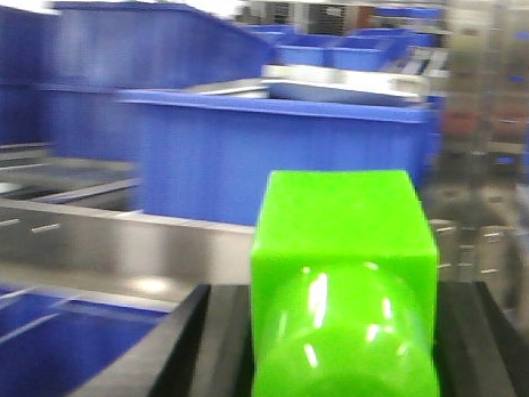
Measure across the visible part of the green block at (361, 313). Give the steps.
Actual size ≈ 3.2 cm
Edges: (251, 315), (436, 313)
Apparent size = √((436 − 251)² + (315 − 313)²) = 185 px
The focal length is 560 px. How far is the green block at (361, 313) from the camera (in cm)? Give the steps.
Depth = focal length × actual size ÷ apparent size = 560 × 3.2 ÷ 185 = 9.7 cm
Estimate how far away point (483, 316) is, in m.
0.10
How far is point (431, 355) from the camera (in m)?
0.10
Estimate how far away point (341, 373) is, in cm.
8.3
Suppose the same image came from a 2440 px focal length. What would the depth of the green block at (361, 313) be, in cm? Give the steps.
Depth = focal length × actual size ÷ apparent size = 2440 × 3.2 ÷ 185 = 42.2 cm
